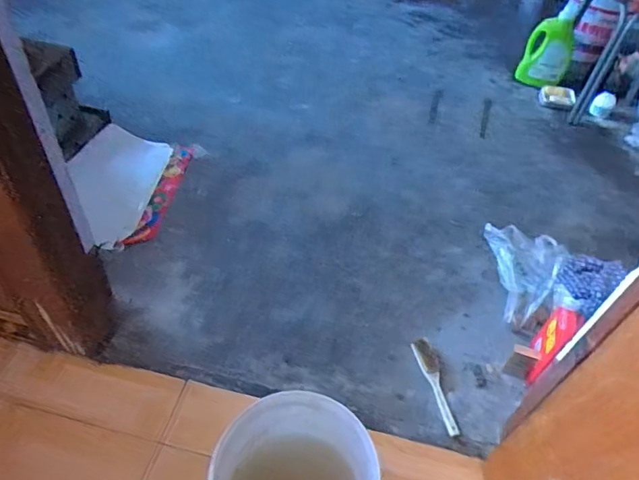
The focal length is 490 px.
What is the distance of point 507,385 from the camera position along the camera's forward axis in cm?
108.8

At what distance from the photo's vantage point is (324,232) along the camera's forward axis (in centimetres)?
142.1

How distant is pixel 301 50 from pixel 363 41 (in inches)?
11.45

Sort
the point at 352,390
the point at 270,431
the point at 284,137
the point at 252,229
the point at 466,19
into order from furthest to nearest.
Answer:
the point at 466,19 → the point at 284,137 → the point at 252,229 → the point at 352,390 → the point at 270,431

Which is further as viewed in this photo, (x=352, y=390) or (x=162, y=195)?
(x=162, y=195)

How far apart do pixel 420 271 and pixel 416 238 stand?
0.124 metres

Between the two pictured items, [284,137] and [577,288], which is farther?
[284,137]

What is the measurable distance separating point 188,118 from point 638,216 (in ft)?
4.753

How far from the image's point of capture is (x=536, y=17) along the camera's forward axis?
95.75 inches

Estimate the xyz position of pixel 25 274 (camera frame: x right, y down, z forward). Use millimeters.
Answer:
(-563, 66, 929)

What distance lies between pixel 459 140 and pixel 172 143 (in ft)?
3.238

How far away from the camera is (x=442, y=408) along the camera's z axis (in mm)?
1026

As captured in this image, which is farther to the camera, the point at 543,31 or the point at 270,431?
the point at 543,31

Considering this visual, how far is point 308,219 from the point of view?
146.7 centimetres

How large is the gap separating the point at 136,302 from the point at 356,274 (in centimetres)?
56.5

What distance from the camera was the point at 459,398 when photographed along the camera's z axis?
106.2cm

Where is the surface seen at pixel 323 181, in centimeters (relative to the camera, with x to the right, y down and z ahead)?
(1.2, -19.3, 160.5)

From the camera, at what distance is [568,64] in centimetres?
185.5

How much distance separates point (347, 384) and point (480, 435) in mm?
294

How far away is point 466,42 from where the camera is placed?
2191mm

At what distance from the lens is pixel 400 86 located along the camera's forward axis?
193.1cm

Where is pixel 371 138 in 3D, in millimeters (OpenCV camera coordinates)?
(188, -366, 1751)

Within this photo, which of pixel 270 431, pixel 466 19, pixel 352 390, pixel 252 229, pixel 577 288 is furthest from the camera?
pixel 466 19
